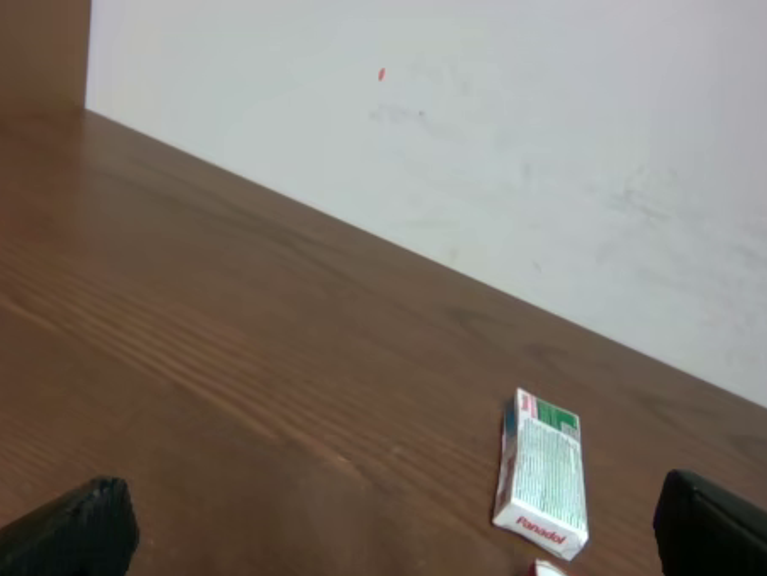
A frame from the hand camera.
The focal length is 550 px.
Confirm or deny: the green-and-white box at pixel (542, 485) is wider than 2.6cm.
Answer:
Yes
